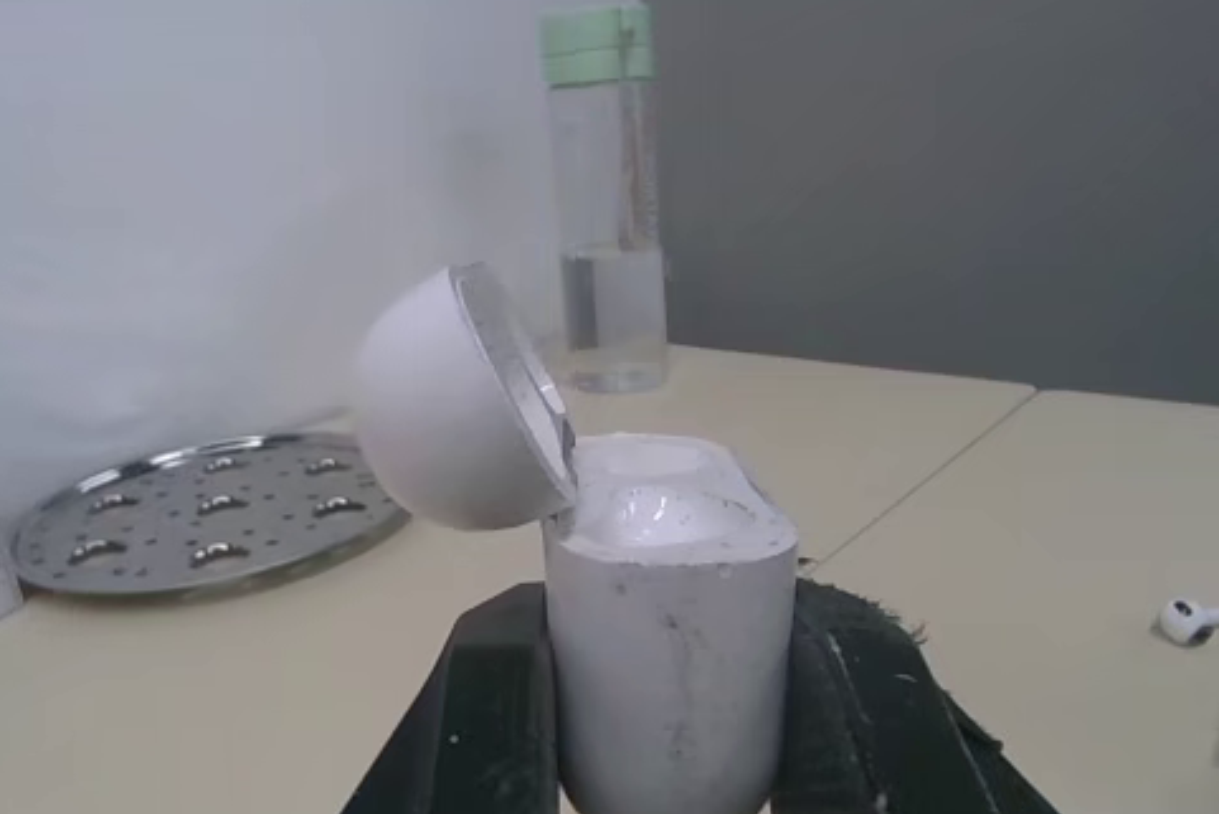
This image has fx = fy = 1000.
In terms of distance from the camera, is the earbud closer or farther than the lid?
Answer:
farther
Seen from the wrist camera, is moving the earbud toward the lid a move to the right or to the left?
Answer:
left
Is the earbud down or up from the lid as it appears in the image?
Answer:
down
